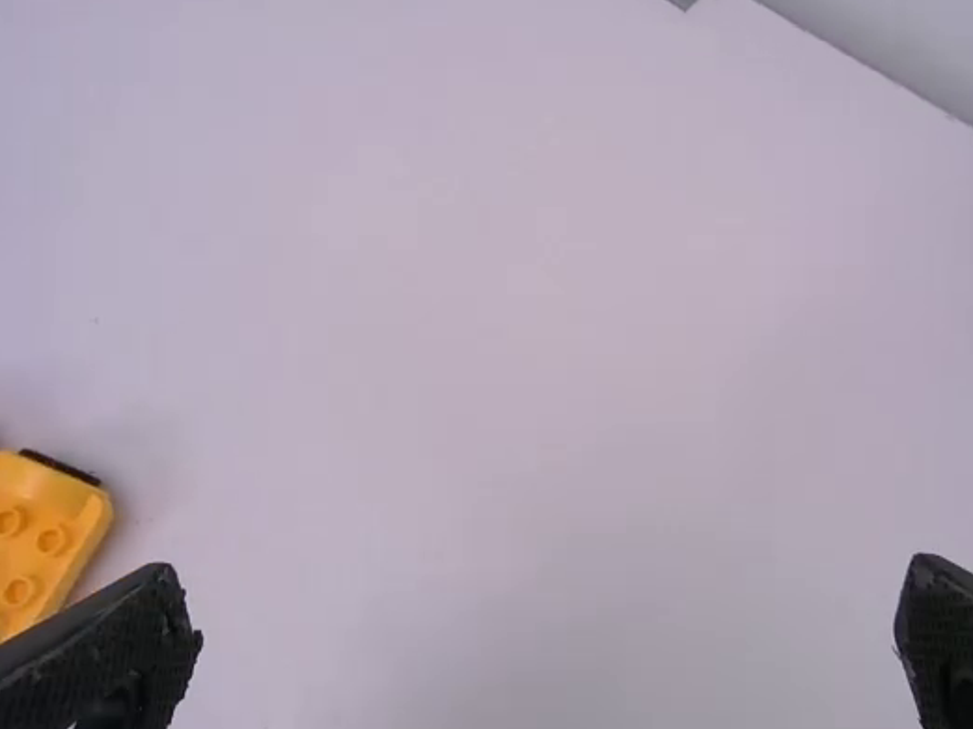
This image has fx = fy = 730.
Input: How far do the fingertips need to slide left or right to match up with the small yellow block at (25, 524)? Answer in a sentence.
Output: The horizontal offset in the image from the tool tip to the small yellow block at (25, 524) is 163 mm to the left.
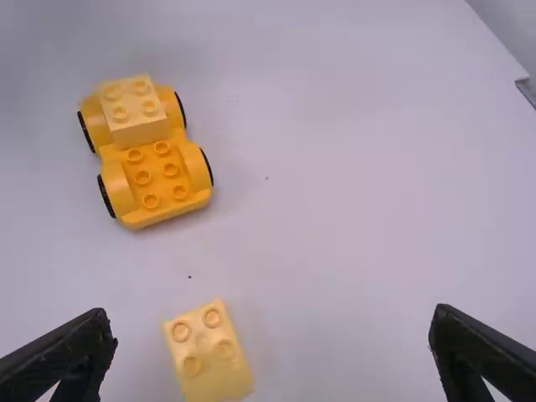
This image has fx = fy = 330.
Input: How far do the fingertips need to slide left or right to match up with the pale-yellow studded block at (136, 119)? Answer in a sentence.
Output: The horizontal offset in the image from the tool tip to the pale-yellow studded block at (136, 119) is 75 mm to the left.
